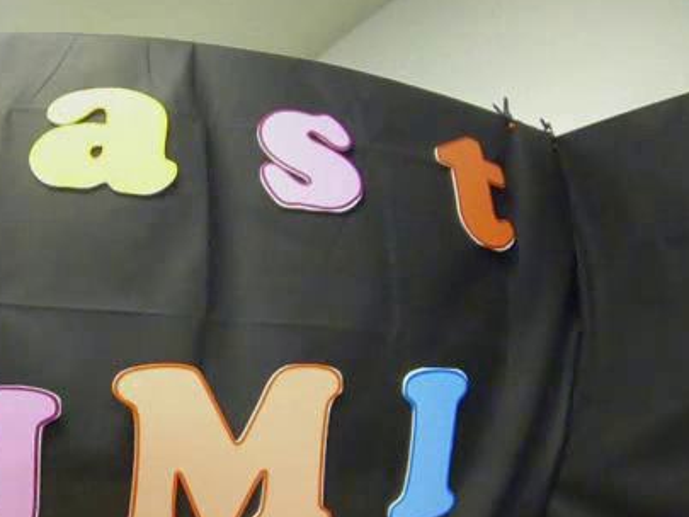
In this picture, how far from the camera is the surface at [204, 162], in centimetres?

about 87.0 cm

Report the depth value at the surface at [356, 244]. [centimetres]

about 94.9 cm

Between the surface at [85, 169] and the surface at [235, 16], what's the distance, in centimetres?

about 174.8 cm

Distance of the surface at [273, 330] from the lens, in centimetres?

about 81.5 cm

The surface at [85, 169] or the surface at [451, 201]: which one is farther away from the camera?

the surface at [451, 201]

